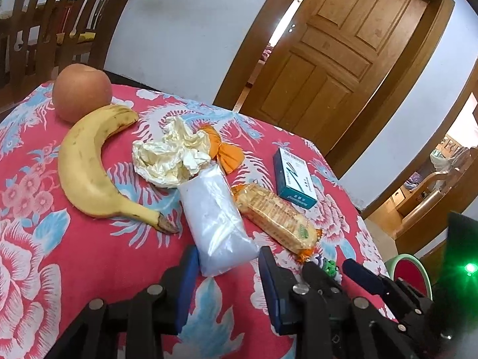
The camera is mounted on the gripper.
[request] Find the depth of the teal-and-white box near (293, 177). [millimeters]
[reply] About 246 millimeters.
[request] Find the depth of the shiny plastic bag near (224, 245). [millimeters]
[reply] About 122 millimeters.
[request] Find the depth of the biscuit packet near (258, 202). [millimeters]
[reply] About 186 millimeters.
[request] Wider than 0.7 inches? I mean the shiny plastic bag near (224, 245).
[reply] Yes.
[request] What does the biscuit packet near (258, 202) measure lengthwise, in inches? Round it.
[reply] About 4 inches.
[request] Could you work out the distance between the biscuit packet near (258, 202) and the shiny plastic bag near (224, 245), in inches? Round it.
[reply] About 3 inches.
